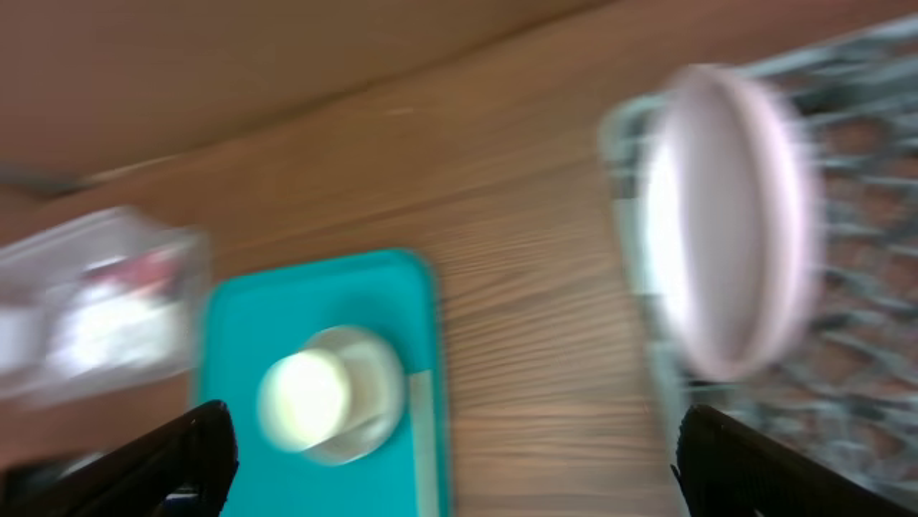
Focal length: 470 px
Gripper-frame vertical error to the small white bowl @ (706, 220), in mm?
Down by 22 millimetres.

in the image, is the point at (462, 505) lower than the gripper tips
Yes.

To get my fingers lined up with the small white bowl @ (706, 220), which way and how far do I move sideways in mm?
Right by 146 millimetres.

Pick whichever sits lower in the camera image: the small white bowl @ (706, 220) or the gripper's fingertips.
The gripper's fingertips.

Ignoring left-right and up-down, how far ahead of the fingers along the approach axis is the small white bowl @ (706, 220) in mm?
Approx. 184 millimetres.

